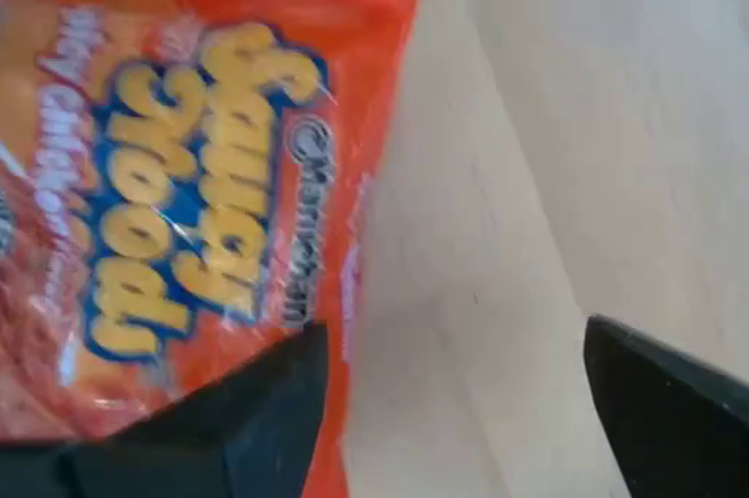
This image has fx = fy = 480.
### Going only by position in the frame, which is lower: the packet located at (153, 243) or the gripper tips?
the gripper tips

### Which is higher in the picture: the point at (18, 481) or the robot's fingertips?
the robot's fingertips

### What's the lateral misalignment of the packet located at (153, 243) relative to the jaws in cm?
left 7.1 centimeters

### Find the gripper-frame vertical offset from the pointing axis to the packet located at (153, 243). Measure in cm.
up 2.0 centimeters

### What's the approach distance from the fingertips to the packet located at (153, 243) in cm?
around 1.0 centimeters

